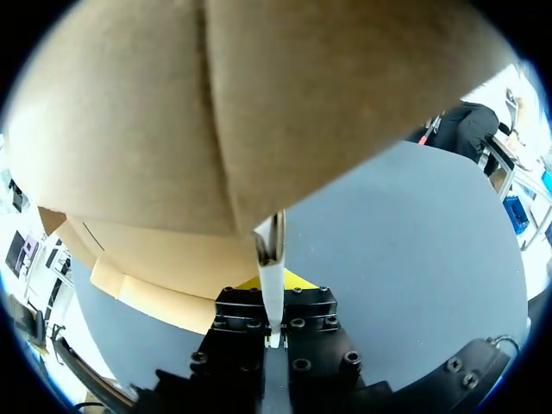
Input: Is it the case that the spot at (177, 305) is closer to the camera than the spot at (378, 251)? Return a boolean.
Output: True
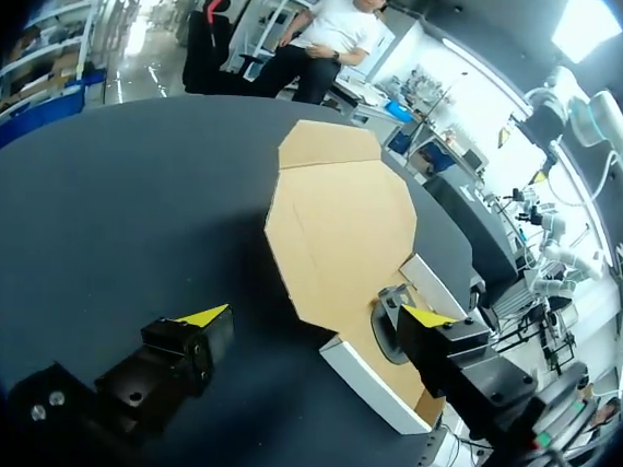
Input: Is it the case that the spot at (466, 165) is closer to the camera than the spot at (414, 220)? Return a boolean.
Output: False
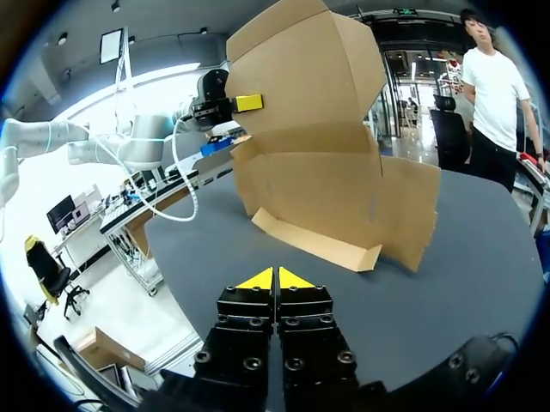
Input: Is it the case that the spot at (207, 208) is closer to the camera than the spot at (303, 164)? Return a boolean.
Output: False
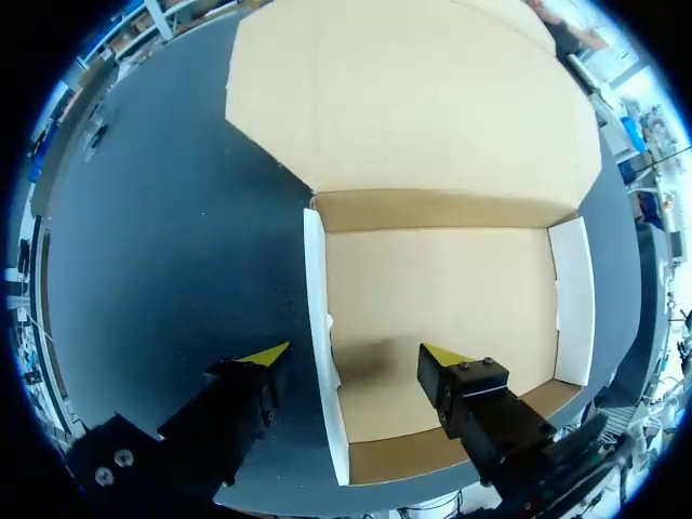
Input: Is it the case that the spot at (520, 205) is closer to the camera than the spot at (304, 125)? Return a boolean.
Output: False
